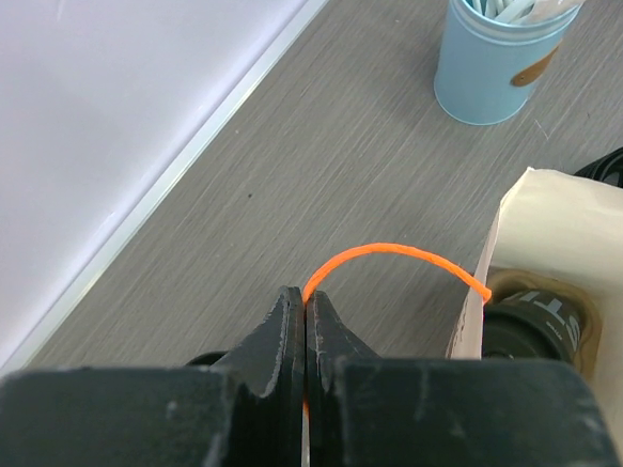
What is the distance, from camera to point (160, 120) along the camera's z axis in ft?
1.66

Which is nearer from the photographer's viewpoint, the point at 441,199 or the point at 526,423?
the point at 526,423

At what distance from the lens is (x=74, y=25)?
36.2 centimetres

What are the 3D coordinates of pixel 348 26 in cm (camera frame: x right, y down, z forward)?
(4.8, -26.5, 54.1)

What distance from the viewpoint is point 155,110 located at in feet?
1.61

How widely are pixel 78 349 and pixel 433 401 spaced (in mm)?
566

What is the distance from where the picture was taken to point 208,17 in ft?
1.54

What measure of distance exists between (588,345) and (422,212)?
8.41 inches

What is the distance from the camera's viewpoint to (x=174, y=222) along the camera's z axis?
0.52m

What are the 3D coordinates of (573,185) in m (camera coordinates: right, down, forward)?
(0.157, -0.029, 0.250)

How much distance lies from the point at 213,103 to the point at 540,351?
0.47m

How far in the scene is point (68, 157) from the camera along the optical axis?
0.43m

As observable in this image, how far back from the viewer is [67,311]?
516 millimetres

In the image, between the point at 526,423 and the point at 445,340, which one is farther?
the point at 445,340

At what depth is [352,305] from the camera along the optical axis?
0.45m

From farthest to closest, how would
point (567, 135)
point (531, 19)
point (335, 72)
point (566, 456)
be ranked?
1. point (335, 72)
2. point (567, 135)
3. point (531, 19)
4. point (566, 456)

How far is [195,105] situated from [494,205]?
1.245ft

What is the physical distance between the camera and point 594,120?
455mm

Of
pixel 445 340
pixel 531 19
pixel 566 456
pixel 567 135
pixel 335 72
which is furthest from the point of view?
pixel 335 72

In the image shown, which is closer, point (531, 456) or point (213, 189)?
point (531, 456)

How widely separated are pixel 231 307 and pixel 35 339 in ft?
0.86

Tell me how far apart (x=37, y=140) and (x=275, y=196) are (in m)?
0.24

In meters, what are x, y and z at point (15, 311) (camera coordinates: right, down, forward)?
(-0.355, 0.093, 0.497)
